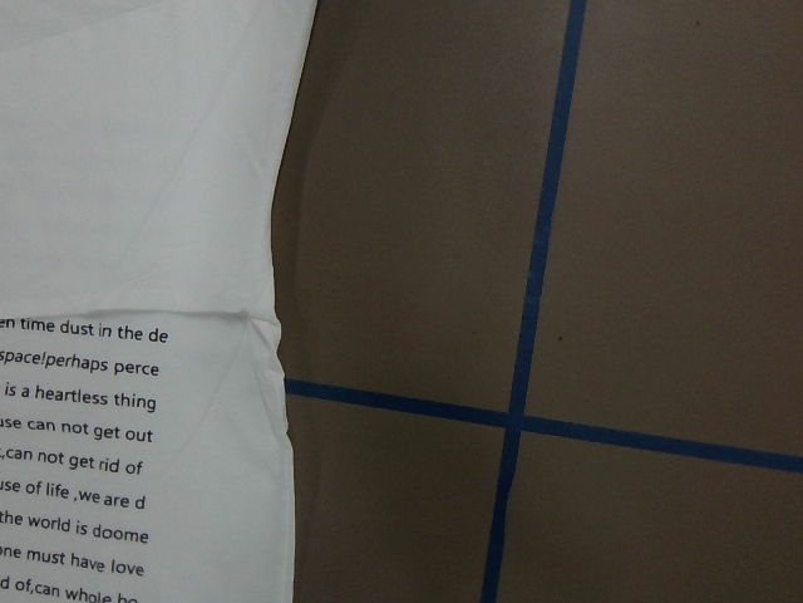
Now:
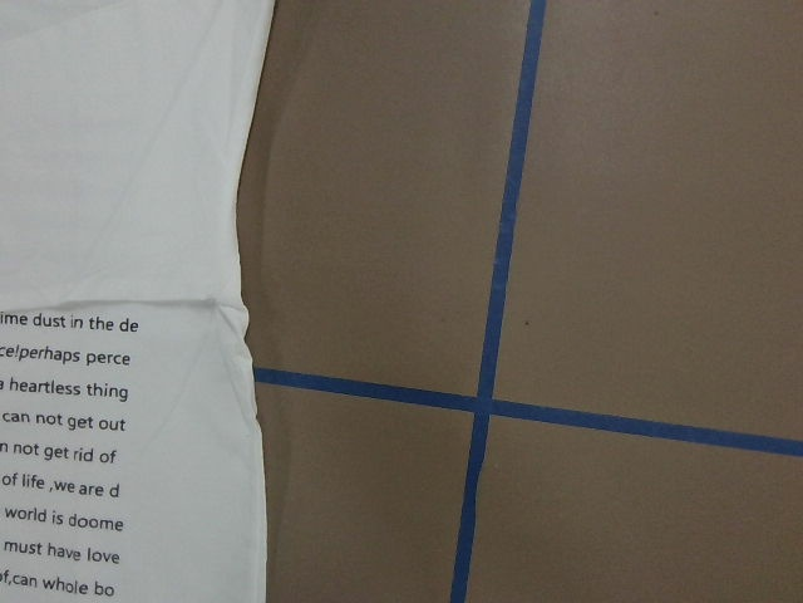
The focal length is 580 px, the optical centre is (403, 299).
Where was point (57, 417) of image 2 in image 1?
[83, 426]
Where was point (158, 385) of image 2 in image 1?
[186, 395]
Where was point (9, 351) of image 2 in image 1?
[35, 358]
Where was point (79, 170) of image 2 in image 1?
[109, 177]
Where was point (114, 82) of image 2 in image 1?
[145, 89]
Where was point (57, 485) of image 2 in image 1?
[81, 495]
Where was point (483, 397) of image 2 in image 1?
[515, 413]
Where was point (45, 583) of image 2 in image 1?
[68, 593]
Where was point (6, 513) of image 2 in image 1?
[30, 521]
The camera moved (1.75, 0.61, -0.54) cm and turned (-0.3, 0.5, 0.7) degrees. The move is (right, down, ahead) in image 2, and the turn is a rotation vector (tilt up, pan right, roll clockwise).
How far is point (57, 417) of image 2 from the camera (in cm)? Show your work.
Match in image 1: (83, 426)
Lens distortion: small
Corrected for the turn = (83, 426) rotated by (0.3, -0.5, -0.7) degrees = (78, 427)
Parallax in x = 78 - 57 = 21 px
Pixels from centre = 78 - 403 = -325 px
Depth = (focal length × move right - pixels from centre × move ahead) / parallax = (580 × 1.75 - (-325) × (-0.54)) / 21 = (1015 - 175.5) / 21 = 839.5 / 21 = 40.0 cm
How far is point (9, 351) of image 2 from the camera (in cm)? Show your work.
Match in image 1: (35, 358)
Lens distortion: small
Corrected for the turn = (35, 358) rotated by (0.3, -0.5, -0.7) degrees = (29, 360)
Parallax in x = 29 - 9 = 20 px
Pixels from centre = 29 - 403 = -374 px
Depth = (focal length × move right - pixels from centre × move ahead) / parallax = (580 × 1.75 - (-374) × (-0.54)) / 20 = (1015 - 201.96) / 20 = 813.04 / 20 = 40.7 cm
